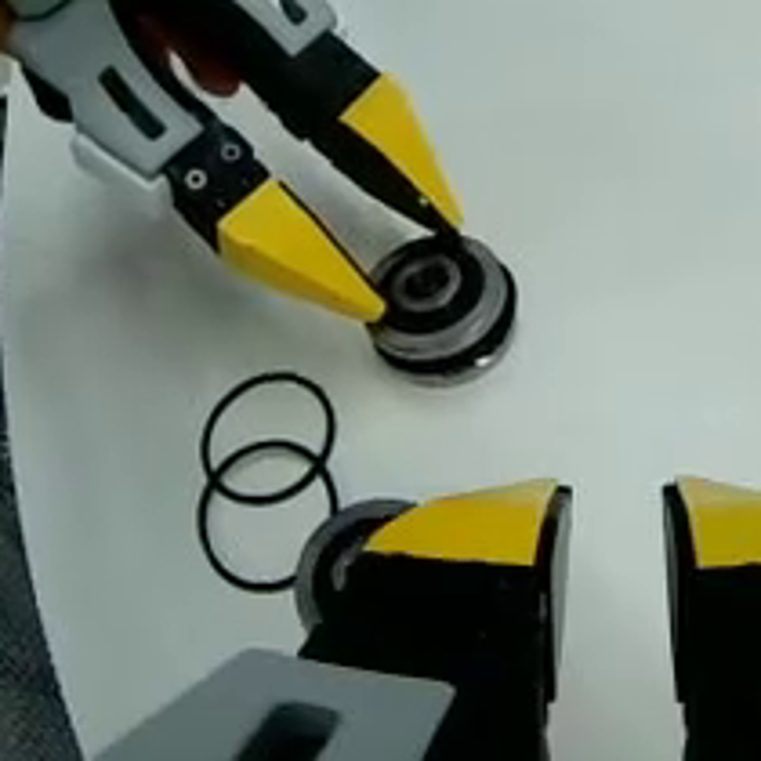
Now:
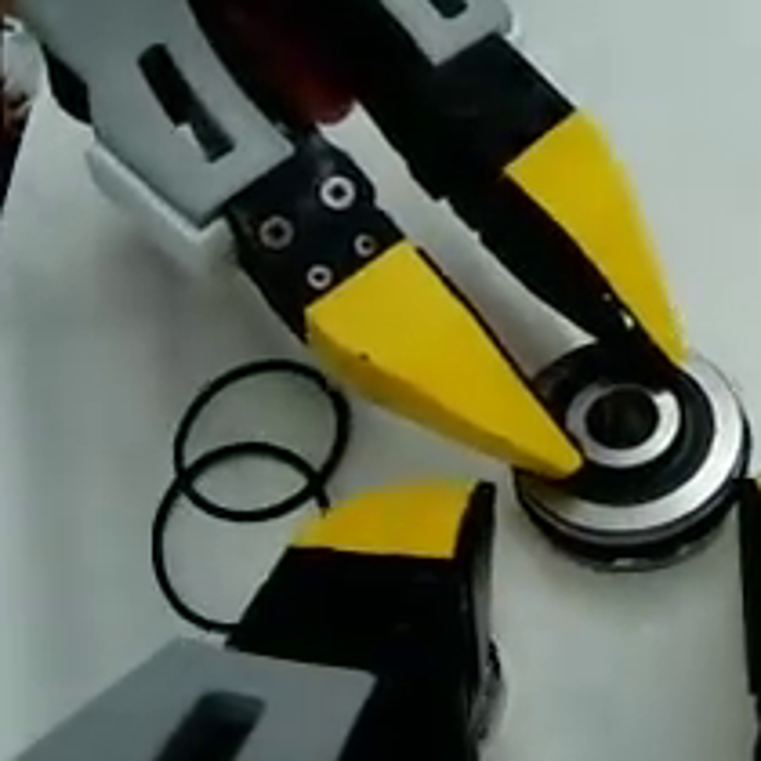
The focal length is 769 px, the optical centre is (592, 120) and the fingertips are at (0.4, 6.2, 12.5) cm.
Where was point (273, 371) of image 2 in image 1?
[269, 378]
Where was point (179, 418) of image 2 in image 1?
[202, 425]
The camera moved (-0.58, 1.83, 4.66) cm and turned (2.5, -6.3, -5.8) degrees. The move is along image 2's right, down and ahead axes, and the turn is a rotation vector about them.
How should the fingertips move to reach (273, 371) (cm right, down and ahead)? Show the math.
Same point in image 1: (269, 378)
Lens distortion: too large to triangulate
Depth by eye ≈ 16.8 cm
Right of the camera ≈ -7.7 cm
Down from the camera ≈ 6.1 cm
From the fingertips = (right, down, depth) - fingertips = (-7.7, 6.1, 16.8) - (0.4, 6.2, 12.5) = (-8.1, -0.1, 4.3) cm
Would the fingertips close on that exact spot? no
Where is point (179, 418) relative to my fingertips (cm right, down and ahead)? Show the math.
Same point in image 1: (202, 425)
Lens distortion: too large to triangulate
Depth by eye ≈ 15.6 cm
Right of the camera ≈ -10.0 cm
Down from the camera ≈ 7.2 cm
From the fingertips = (right, down, depth) - fingertips = (-10.0, 7.2, 15.6) - (0.4, 6.2, 12.5) = (-10.4, 1.0, 3.1) cm
Would the fingertips close on that exact spot? no
